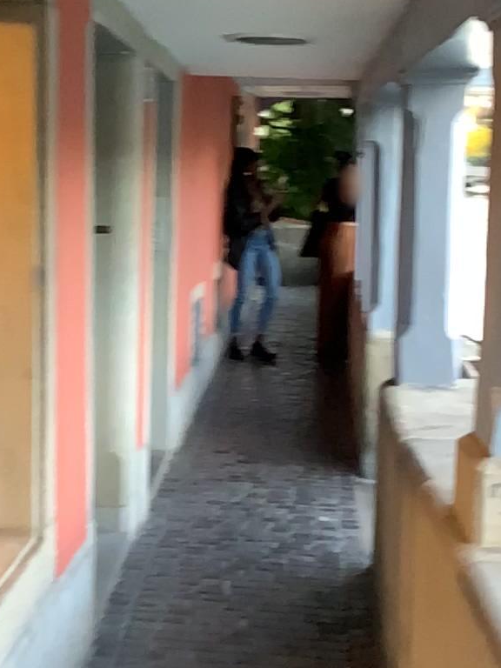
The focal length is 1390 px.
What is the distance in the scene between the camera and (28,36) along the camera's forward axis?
3.61m

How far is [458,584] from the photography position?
2845mm

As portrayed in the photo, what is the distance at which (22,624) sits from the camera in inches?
129

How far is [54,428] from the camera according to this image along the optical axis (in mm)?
3822
